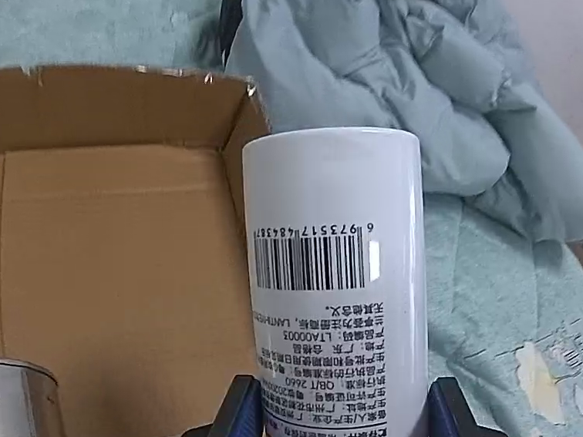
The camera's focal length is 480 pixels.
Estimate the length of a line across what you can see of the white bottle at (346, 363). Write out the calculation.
Real span ≈ 4.0 cm
Edge pixels: (257, 367), (427, 360)
Span in the image = √((427 − 257)² + (367 − 360)²) = 170 px
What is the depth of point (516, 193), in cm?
55.6
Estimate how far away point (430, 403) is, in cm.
11.1
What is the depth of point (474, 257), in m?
0.546
